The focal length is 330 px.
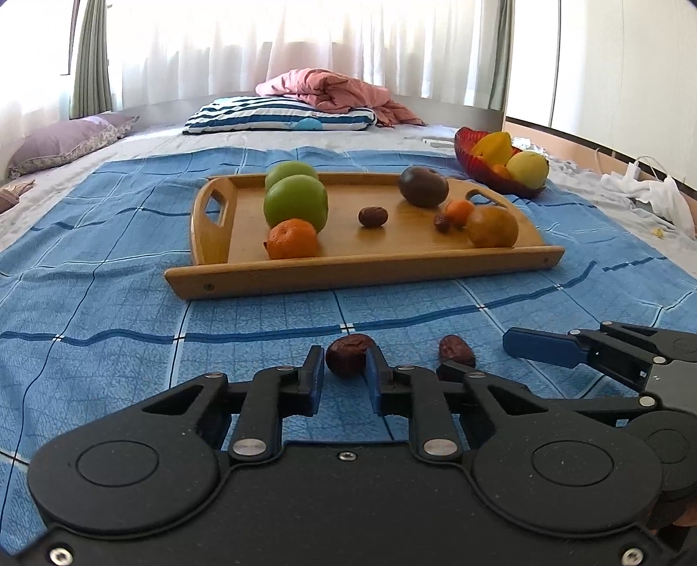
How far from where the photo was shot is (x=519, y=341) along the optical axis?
0.582ft

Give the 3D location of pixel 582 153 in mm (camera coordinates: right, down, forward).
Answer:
(1014, -526, 1066)

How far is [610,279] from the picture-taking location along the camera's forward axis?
0.851 ft

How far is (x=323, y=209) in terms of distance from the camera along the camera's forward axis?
27.3cm

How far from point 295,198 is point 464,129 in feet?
1.72

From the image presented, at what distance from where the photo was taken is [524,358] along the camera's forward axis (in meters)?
0.18

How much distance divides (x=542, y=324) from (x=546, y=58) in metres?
1.61

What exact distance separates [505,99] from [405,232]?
1.72m

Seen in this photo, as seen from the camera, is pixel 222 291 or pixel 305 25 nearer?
pixel 222 291

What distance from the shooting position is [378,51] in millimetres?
1368

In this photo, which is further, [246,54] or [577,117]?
[246,54]

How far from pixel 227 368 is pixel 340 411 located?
67 mm

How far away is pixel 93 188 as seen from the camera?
39.3 centimetres

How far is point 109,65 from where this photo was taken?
1.02 metres

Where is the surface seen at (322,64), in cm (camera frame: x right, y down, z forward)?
(-12.7, -104.5, 137.6)

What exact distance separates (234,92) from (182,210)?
132.9 centimetres

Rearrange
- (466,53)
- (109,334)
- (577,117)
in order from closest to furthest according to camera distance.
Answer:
(109,334) < (577,117) < (466,53)

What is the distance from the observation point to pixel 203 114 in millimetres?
1006

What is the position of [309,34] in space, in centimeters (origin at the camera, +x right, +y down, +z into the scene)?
(-19.1, -119.0, 128.5)

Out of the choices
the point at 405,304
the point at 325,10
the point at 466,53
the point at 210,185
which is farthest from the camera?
the point at 466,53

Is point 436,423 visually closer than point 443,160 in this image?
Yes

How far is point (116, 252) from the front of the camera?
254mm

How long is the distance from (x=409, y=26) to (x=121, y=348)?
1866 millimetres
